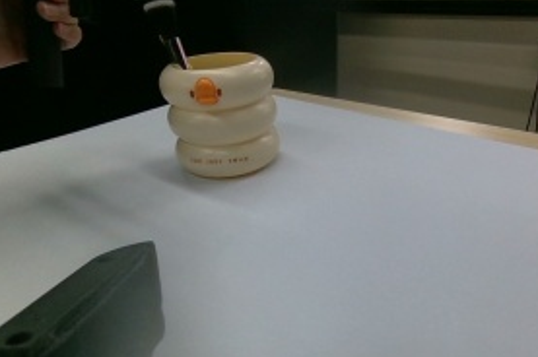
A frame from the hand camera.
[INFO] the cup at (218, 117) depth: 36 cm
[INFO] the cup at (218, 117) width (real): 10 cm
